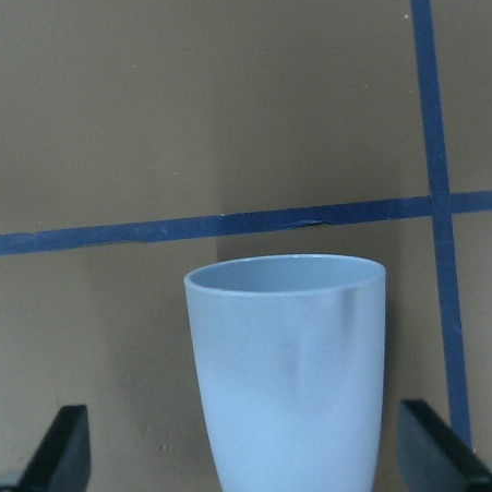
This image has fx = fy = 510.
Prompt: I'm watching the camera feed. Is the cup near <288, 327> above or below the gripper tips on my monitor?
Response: Above.

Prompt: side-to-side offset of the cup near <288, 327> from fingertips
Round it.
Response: Right 2 cm.

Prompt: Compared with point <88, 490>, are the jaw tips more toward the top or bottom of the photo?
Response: Top.

